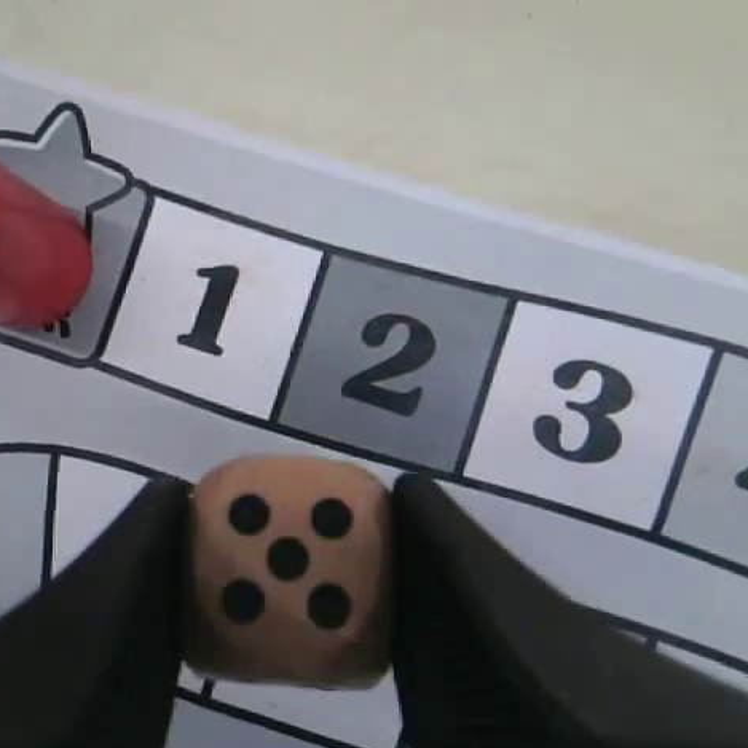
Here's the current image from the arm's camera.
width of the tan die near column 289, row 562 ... 0.028m.
